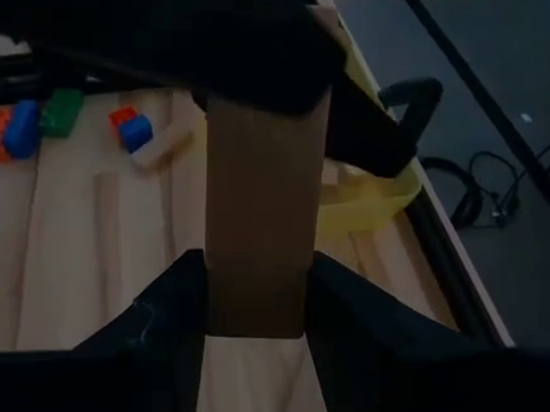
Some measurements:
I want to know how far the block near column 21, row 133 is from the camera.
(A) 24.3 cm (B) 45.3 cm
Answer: B
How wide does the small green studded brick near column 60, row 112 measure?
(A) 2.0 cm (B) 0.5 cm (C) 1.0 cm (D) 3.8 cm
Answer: D
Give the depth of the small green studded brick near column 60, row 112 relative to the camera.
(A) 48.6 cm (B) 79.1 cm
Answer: A
